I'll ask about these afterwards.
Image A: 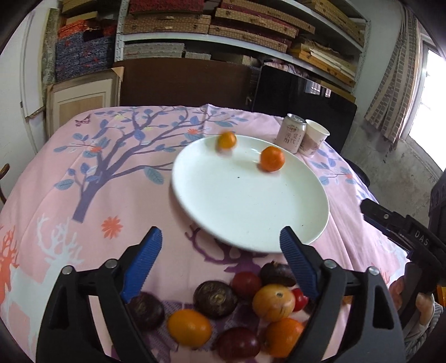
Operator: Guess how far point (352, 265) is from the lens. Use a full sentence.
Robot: From the viewpoint of this photo, point (352, 265) is 19.3 cm away.
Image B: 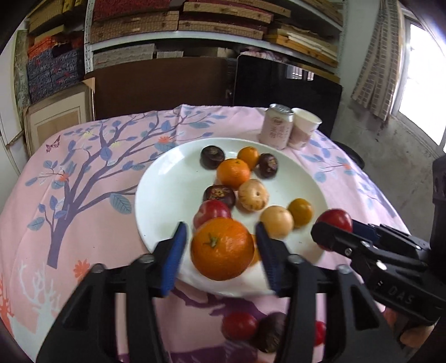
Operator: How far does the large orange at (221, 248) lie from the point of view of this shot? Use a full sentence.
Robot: Looking through the camera, the large orange at (221, 248) is about 9.6 cm away.
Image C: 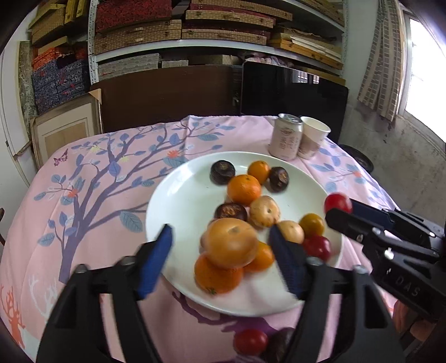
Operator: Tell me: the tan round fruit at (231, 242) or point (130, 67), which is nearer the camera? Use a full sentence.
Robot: The nearer to the camera, of the tan round fruit at (231, 242) and point (130, 67), is the tan round fruit at (231, 242).
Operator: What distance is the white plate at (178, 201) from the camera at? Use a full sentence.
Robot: Relative to the camera, the white plate at (178, 201) sits at a depth of 23.7 cm.
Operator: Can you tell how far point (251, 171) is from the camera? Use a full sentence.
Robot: Seen from the camera, point (251, 171) lies at a depth of 26.8 cm.
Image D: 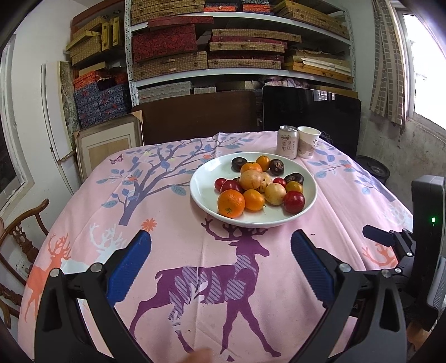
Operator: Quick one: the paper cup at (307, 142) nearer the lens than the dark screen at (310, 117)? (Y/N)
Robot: Y
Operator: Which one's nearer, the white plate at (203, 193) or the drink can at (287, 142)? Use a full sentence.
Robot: Between the drink can at (287, 142) and the white plate at (203, 193), the nearer to the camera turns out to be the white plate.
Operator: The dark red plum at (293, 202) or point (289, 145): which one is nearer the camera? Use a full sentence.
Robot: The dark red plum at (293, 202) and point (289, 145) differ in depth, and the closer of them is the dark red plum at (293, 202).
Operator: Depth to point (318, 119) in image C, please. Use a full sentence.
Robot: Along the camera's viewing axis, point (318, 119) in image C is 110.6 cm out.
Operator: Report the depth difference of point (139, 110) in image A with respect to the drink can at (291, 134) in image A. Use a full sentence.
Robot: The distance from the camera to point (139, 110) in image A minus the distance to the drink can at (291, 134) in image A comes out to 6.1 cm.
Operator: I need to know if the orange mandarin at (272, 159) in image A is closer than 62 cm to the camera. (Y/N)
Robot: Y
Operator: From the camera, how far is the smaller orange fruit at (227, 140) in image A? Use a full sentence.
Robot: Seen from the camera, the smaller orange fruit at (227, 140) in image A lies at a depth of 32.3 cm.
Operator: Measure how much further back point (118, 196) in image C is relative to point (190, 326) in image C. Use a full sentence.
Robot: Depth-wise, point (118, 196) in image C exceeds point (190, 326) in image C by 11.9 cm.
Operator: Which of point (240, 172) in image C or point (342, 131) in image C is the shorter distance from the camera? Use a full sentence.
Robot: Measured from the camera, the closer of point (240, 172) in image C and point (342, 131) in image C is point (240, 172) in image C.
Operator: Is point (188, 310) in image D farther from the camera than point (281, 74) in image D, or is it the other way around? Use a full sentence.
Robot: Of point (188, 310) in image D and point (281, 74) in image D, the camera is farther from point (281, 74) in image D.
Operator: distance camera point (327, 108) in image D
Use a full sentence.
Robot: The z-distance from the camera to point (327, 108) in image D is 105.5 cm.
